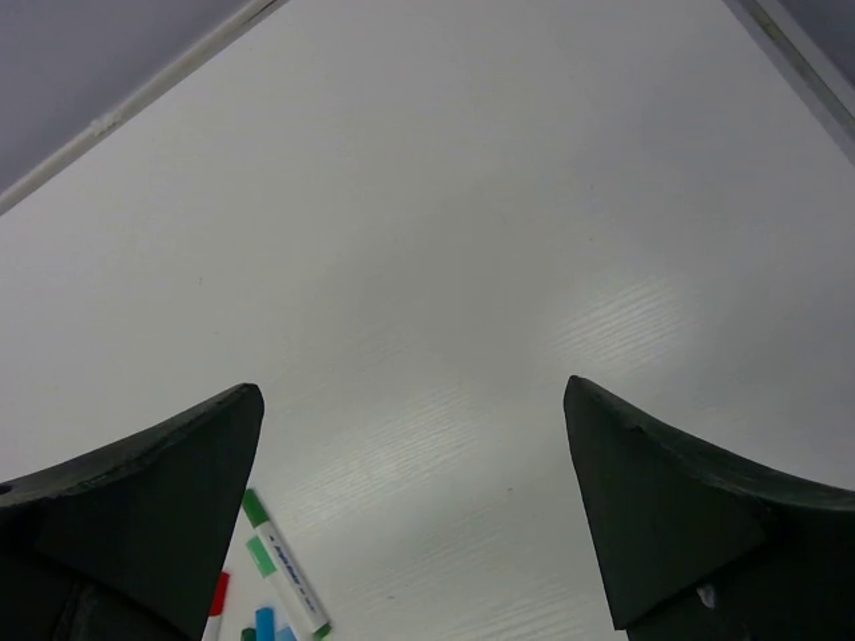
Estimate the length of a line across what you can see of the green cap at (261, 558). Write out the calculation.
Physical size ≈ 3.1 cm
Opposite edges: (251, 538), (270, 575)
Apparent size = √((270 - 251)² + (575 - 538)²) = 42 px
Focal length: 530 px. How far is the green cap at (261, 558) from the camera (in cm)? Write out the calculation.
Depth = focal length × physical size / apparent size = 530 × 3.1 / 42 = 39.1 cm
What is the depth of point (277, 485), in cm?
40.1
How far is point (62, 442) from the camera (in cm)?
46.6
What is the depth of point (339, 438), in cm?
39.2
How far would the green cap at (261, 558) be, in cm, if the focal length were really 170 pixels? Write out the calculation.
Depth = focal length × physical size / apparent size = 170 × 3.1 / 42 = 12.5 cm
